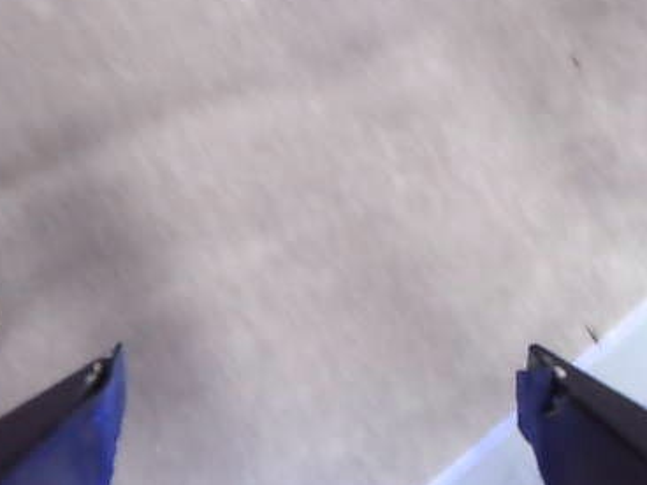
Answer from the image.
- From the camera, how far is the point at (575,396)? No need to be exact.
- The depth of the point at (575,396) is 9 cm.
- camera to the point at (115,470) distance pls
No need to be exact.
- The depth of the point at (115,470) is 9 cm.
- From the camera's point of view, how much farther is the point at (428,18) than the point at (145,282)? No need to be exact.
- With the point at (145,282) set to zero depth, the point at (428,18) sits at 11 cm.
